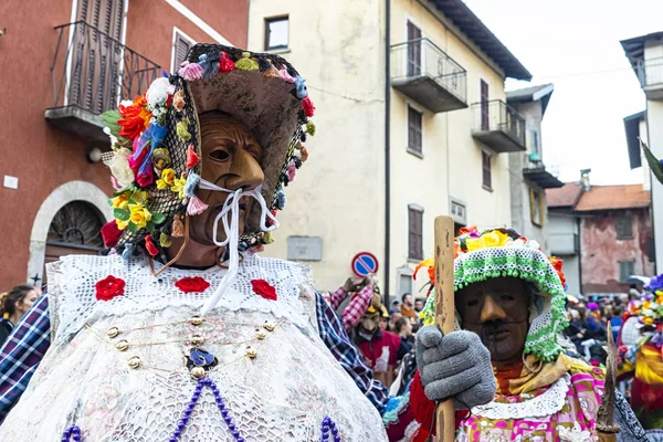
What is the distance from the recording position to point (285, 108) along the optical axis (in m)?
2.27

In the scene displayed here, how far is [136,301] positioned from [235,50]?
0.85 metres

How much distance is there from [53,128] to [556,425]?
7.23 metres

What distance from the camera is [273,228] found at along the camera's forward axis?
2.21 metres

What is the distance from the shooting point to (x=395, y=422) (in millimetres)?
2416

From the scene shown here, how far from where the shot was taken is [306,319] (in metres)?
2.13

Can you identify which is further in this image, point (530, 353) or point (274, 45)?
point (274, 45)

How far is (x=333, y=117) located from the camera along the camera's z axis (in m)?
14.5

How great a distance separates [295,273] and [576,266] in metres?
34.3

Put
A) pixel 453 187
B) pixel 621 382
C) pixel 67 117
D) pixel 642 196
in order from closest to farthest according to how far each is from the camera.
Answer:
pixel 621 382
pixel 67 117
pixel 453 187
pixel 642 196

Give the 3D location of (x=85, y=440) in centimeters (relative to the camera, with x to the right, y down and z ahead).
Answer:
(-62, 55, 159)

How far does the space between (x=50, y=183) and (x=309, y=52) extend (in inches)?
331

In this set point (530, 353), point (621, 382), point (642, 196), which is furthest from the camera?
point (642, 196)

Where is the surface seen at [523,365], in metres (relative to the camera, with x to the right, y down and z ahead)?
(0.88, 0.67, 2.91)

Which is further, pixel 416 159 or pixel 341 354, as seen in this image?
pixel 416 159

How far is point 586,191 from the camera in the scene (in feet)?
126

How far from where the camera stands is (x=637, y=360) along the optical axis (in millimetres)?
4516

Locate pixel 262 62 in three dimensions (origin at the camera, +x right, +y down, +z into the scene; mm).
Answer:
(-224, -514, 2043)

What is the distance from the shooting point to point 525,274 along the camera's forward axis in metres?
2.89

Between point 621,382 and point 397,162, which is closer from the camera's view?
point 621,382

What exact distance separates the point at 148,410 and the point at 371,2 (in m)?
13.9

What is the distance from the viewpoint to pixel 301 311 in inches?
84.0

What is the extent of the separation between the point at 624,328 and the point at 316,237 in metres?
9.39
